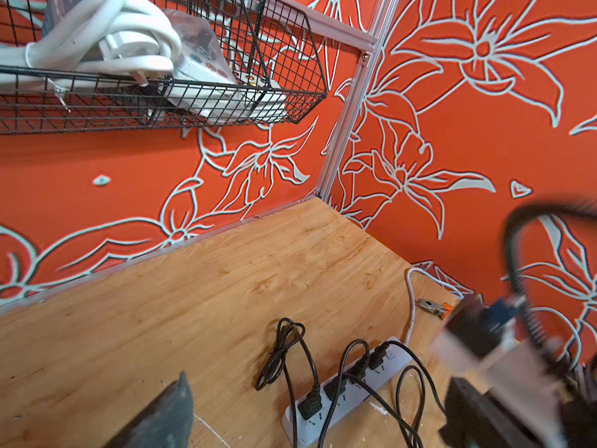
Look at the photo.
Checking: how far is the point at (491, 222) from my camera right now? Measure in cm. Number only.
65.4
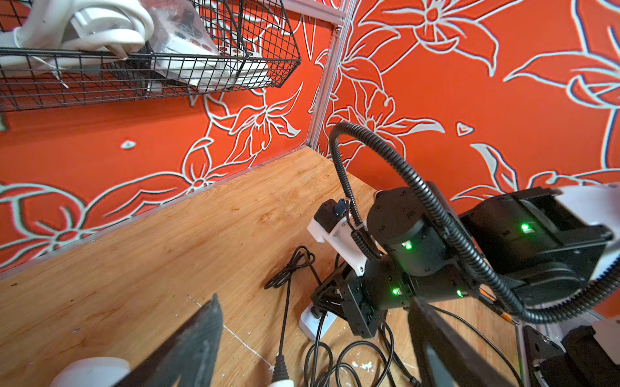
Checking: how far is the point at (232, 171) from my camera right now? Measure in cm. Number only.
61.5
